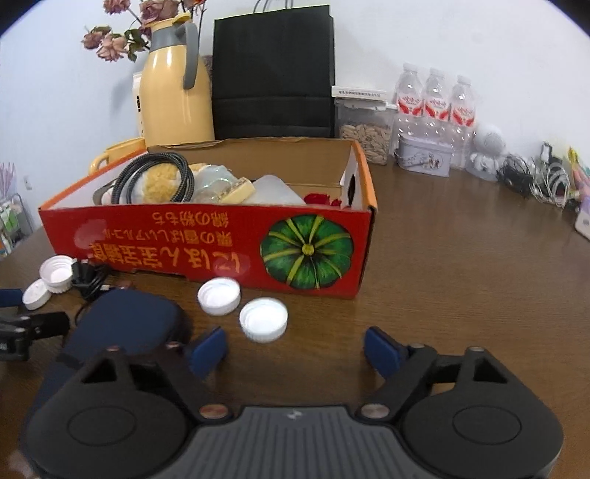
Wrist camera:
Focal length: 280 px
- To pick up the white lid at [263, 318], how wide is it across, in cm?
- 3.0 centimetres
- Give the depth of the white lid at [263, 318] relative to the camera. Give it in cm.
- 16.7 centimetres
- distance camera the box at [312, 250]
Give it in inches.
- 6.7 inches
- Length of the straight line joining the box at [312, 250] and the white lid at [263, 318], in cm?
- 5.2 centimetres
